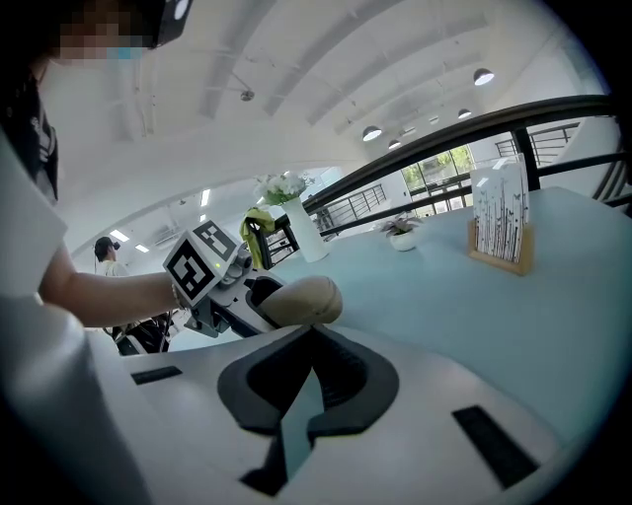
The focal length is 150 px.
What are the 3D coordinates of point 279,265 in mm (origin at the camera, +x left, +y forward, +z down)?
(176, 740, 82)

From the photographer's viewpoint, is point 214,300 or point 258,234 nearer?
point 214,300

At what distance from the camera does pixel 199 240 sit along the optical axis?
144 mm

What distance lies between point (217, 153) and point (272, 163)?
3.990 feet

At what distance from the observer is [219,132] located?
2239 millimetres

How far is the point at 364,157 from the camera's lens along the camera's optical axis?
5.768 m

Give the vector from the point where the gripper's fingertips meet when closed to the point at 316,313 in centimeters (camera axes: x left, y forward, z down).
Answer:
(-0.9, 4.8, 1.6)

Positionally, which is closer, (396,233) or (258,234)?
(396,233)

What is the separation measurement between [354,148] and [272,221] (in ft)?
19.585

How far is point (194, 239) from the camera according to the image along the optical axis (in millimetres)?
136

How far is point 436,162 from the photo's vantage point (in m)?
4.407

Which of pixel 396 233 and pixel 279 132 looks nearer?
pixel 396 233

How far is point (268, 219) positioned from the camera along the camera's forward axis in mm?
1105

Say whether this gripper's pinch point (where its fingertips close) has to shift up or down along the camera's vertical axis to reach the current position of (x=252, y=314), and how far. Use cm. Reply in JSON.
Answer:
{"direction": "down", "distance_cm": 2.4}

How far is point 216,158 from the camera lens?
230.8cm

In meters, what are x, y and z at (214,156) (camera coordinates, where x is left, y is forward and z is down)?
(1.918, 2.277, -1.795)

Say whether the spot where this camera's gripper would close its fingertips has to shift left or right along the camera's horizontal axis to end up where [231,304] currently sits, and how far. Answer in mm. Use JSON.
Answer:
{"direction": "left", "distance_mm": 90}

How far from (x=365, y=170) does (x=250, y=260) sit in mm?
611

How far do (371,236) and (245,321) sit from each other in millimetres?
485

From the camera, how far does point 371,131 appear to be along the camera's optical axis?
2886mm

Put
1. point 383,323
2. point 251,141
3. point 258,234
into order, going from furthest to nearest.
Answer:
1. point 251,141
2. point 258,234
3. point 383,323

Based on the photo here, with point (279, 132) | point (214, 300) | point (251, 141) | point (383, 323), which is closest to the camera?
point (214, 300)

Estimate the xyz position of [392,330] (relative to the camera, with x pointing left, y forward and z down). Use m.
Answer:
(-0.093, 0.155, 0.098)

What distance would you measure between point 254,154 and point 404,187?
20.141ft

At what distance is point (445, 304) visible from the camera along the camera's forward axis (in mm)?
144

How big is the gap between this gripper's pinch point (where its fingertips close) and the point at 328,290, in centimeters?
6.0

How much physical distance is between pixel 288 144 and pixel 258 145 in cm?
88.0
